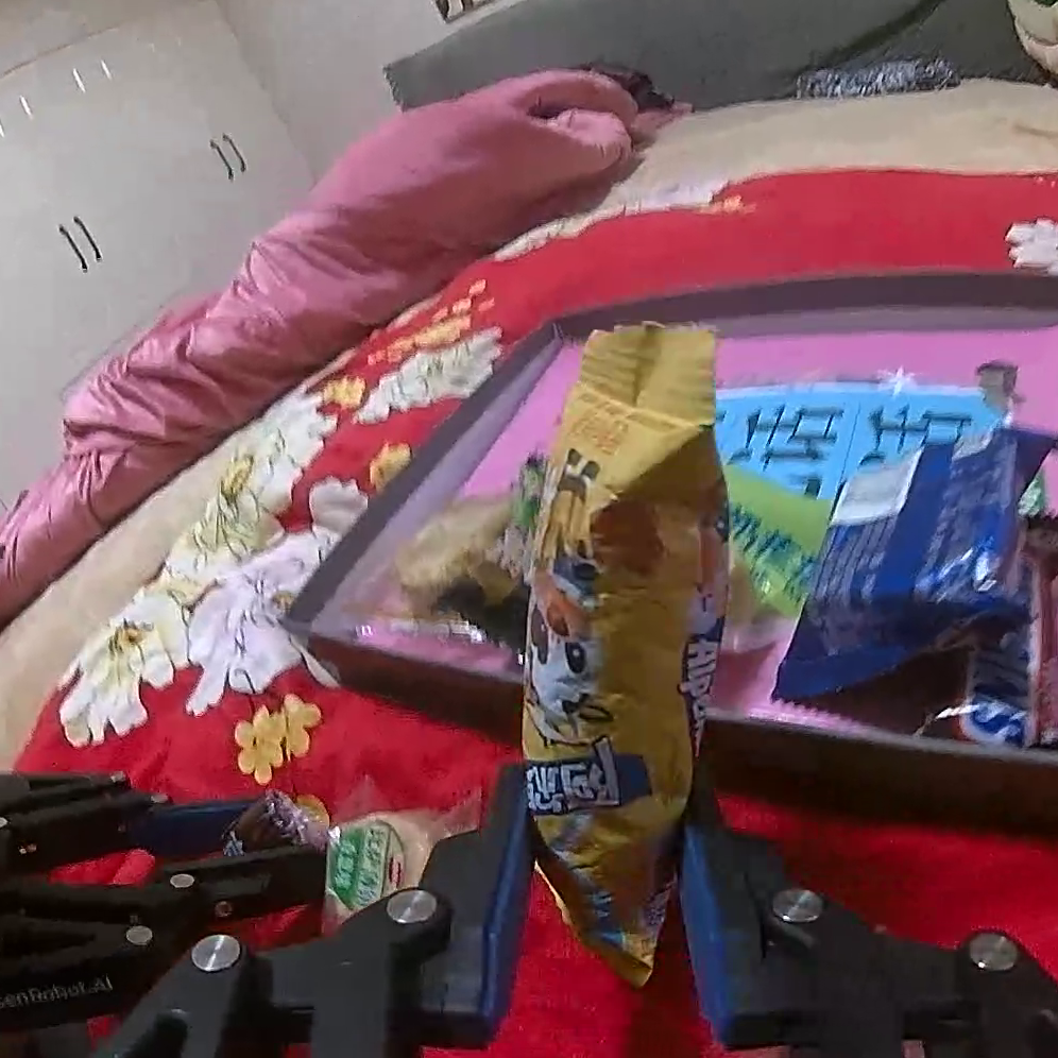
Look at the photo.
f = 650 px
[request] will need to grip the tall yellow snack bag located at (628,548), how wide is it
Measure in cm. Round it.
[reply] 3 cm.
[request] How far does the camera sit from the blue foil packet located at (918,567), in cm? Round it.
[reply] 12 cm.
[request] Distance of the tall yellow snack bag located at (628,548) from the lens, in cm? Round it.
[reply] 8 cm.
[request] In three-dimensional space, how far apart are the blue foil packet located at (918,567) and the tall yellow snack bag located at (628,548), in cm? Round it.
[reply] 8 cm.
